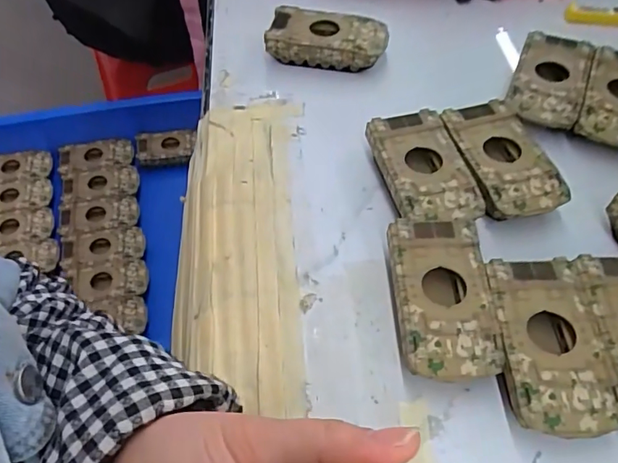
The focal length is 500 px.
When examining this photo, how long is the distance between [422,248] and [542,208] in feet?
0.284

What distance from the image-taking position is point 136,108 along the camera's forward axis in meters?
0.659

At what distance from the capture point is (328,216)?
34.3cm

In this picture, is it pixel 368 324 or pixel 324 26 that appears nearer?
pixel 368 324

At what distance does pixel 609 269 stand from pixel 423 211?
0.106 m

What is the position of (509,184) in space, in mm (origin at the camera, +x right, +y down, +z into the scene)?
(126, -28, 330)

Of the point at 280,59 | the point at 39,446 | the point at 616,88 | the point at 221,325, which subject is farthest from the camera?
the point at 280,59

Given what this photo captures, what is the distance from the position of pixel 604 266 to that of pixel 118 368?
263 mm

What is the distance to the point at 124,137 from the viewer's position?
688 millimetres

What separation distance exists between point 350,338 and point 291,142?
167 mm

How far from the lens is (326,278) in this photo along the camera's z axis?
0.311 m

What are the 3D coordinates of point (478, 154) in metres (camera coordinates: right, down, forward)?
(0.110, -0.049, 0.344)

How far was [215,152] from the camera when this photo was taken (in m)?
0.378

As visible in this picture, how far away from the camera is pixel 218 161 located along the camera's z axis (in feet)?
1.215

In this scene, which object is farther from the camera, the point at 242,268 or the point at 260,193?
the point at 260,193

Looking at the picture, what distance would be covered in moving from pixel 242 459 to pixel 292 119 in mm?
291

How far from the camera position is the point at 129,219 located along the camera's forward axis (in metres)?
0.615

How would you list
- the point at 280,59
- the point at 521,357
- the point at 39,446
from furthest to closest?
the point at 280,59 → the point at 521,357 → the point at 39,446

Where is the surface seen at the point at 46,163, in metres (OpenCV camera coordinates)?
(-0.357, -0.091, 0.666)

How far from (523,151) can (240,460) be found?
0.281 metres

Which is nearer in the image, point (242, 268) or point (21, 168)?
point (242, 268)

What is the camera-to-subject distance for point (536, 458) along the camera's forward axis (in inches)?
9.70

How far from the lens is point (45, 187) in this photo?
64.0 cm
